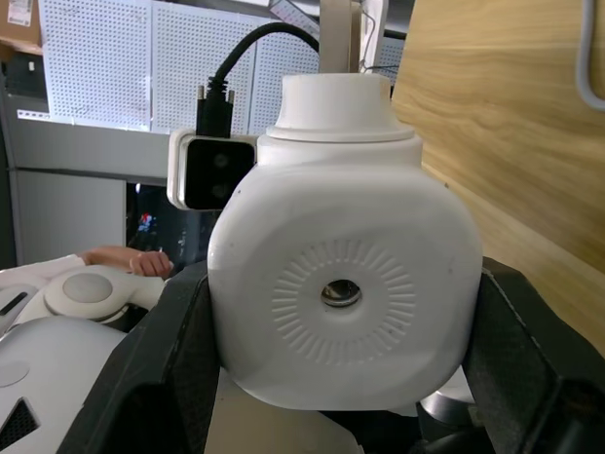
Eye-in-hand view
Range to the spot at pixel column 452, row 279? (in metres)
0.076m
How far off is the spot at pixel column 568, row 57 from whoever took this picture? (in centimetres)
28.8cm
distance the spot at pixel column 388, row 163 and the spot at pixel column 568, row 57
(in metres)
0.308m
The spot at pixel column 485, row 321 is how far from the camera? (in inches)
3.1in
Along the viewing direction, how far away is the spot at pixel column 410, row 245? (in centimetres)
7.4cm
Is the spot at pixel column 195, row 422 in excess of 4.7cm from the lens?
Yes
